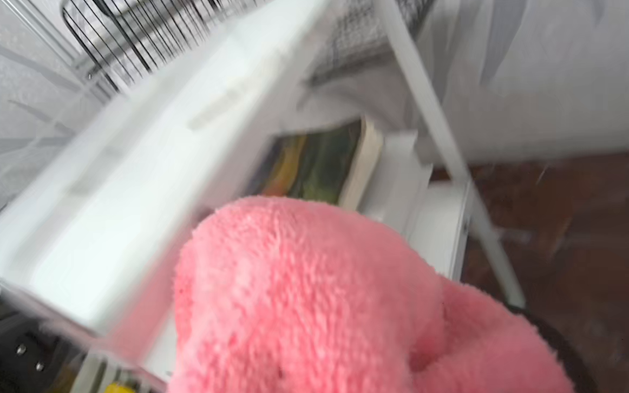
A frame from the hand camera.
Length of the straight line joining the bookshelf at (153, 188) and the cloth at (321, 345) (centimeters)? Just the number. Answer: 10.2
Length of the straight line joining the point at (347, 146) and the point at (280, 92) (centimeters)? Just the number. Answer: 14.8
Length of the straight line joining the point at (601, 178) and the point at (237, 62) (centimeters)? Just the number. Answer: 42.4
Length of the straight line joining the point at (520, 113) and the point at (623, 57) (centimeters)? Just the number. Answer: 10.7
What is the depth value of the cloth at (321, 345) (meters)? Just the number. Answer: 0.061
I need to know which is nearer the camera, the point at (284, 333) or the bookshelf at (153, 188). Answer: point at (284, 333)
